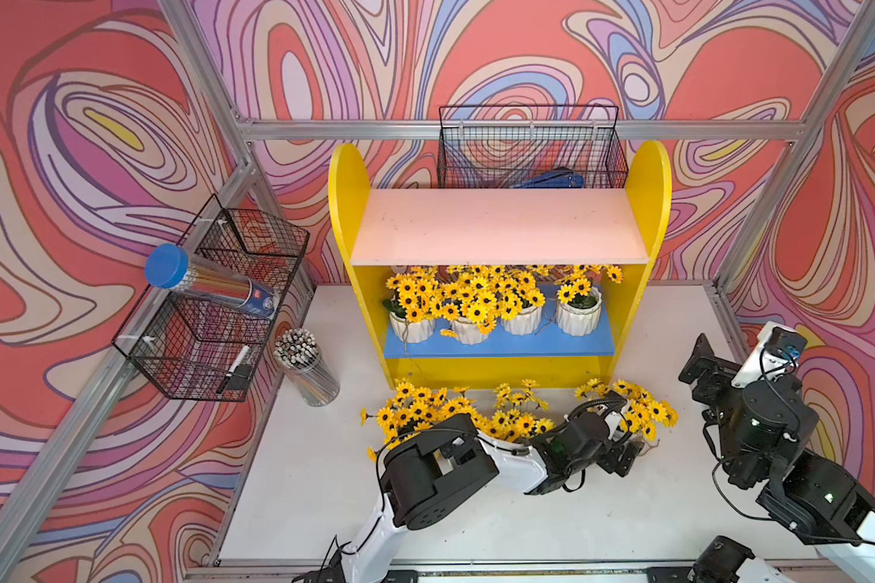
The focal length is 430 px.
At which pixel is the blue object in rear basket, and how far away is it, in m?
(561, 178), 0.904 m
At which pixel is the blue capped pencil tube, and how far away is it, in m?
(169, 266), 0.634 m
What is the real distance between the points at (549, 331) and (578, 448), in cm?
31.3
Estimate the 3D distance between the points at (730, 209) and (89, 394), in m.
1.303
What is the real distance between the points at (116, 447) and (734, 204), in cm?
133.0
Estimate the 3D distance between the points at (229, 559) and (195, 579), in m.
0.057
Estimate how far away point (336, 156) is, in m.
0.656
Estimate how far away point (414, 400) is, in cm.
80.8
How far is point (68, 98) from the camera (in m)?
0.565
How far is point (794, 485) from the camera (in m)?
0.461
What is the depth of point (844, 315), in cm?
82.8
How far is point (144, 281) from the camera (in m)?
0.631
